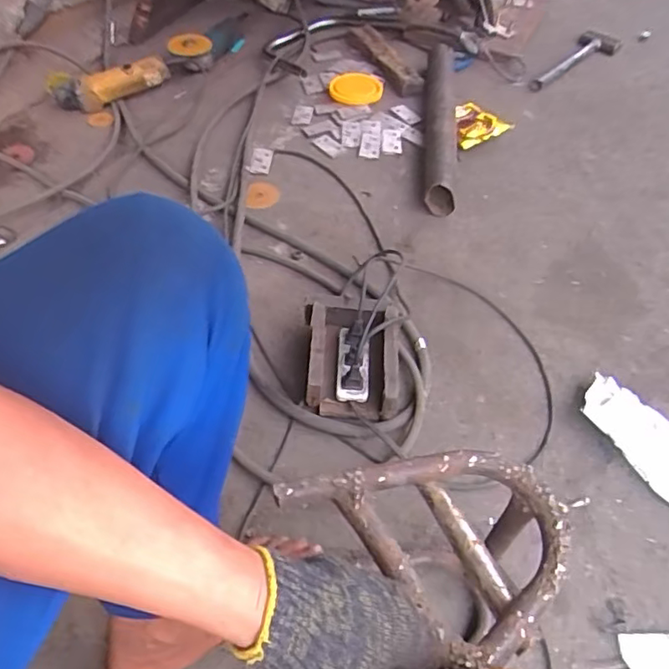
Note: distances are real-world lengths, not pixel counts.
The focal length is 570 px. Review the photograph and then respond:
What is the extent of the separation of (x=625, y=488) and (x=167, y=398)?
0.601 meters

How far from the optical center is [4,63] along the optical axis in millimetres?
1272

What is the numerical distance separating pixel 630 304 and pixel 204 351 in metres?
0.739

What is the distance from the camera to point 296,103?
3.930 ft

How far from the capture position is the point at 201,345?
1.140 ft

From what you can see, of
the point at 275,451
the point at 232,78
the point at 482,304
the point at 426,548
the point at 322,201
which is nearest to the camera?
the point at 426,548

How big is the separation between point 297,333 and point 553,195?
1.757 feet

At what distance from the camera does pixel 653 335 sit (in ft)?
2.726

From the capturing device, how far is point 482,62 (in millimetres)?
1234

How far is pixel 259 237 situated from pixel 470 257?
1.161ft

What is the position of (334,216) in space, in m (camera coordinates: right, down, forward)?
(-0.001, -0.208, 1.001)

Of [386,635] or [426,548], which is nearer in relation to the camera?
[386,635]

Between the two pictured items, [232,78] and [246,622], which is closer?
[246,622]

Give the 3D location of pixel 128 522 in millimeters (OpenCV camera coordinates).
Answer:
(-105, 95, 289)

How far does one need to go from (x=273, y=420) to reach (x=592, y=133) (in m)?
0.824

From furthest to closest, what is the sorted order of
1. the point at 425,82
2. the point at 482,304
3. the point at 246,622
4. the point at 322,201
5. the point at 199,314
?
the point at 425,82 → the point at 322,201 → the point at 482,304 → the point at 199,314 → the point at 246,622

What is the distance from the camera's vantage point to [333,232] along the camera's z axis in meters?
0.980

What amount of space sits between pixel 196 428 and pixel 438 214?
727 millimetres

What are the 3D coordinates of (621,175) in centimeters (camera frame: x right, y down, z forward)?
(51.5, -28.6, 102.2)

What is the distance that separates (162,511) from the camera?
30.4 cm

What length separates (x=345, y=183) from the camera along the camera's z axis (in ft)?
3.427

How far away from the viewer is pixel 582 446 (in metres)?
0.730

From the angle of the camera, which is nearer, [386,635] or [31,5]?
[386,635]
